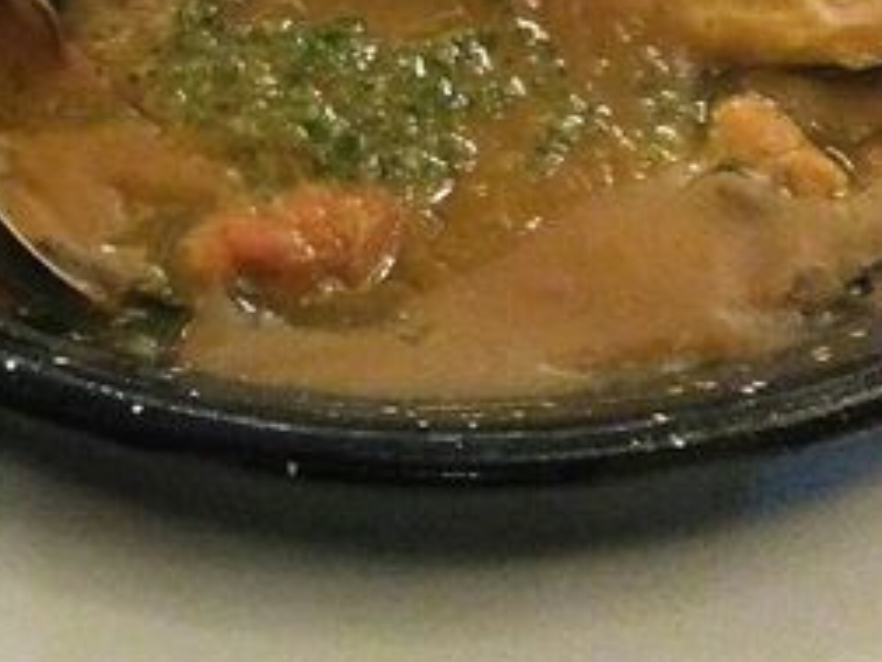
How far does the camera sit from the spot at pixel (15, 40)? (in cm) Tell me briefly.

Around 41.6 centimeters.

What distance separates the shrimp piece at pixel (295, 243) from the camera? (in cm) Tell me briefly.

Close to 39.9 centimeters.

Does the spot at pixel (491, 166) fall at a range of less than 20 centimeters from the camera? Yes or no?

no

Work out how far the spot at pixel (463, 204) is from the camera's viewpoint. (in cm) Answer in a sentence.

The camera is 40.9 centimeters from the spot at pixel (463, 204).

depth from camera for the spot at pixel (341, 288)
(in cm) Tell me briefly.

39.7 centimeters or so.

